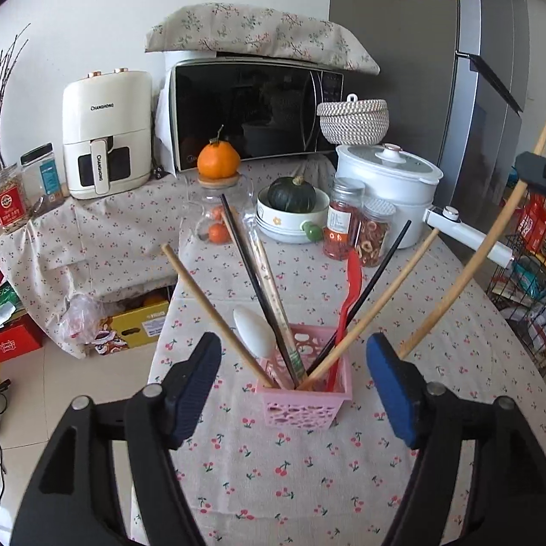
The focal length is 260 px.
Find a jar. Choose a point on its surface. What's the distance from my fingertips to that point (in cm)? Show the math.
Where the fingertips would meet: at (292, 339), depth ≈ 13.1 cm
Jar: at (348, 190), depth ≈ 41.3 cm
Ahead = object depth - fingertip depth = 41.3 - 13.1 = 28.2 cm
Right of the fingertips ≈ 9.1 cm
Down from the fingertips ≈ -16.5 cm
Total distance = √(ahead² + right² + down²) = √(28.2² + 9.1² + (-16.5)²) = 33.9 cm
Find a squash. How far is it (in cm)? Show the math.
Location: (291, 194)
Edge pixels: (267, 194), (316, 194)
Apparent size = 316 - 267 = 49 px
Actual size ≈ 9.7 cm
Distance from the camera = focal length · actual size / apparent size = 260 · 9.7 / 49 = 51.5 cm
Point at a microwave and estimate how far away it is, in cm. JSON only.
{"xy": [260, 101], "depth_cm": 51.4}
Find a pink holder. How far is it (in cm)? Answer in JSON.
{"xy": [286, 407], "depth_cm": 21.1}
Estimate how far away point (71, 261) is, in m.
0.45
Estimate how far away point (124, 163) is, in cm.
46.5
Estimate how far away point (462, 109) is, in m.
0.48
